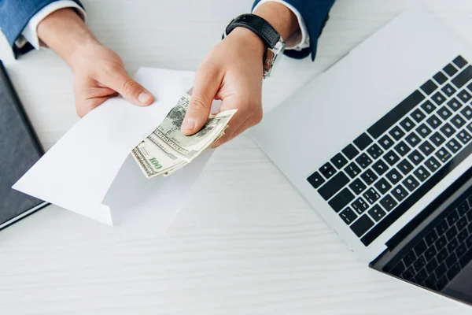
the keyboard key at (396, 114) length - 3 inches
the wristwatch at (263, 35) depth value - 30 inches
